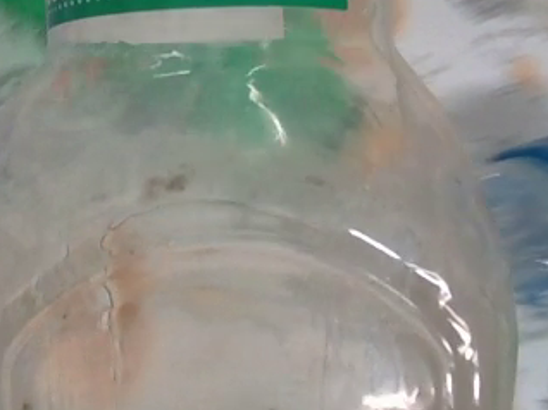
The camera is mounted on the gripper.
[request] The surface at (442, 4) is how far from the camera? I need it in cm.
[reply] about 29.5 cm
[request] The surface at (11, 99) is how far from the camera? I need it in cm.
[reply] about 23.7 cm
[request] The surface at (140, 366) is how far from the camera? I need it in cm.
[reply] about 5.4 cm
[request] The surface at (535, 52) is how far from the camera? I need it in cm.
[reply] about 30.4 cm
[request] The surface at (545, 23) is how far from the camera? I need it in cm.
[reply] about 30.7 cm
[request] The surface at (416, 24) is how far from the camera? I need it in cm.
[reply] about 29.0 cm
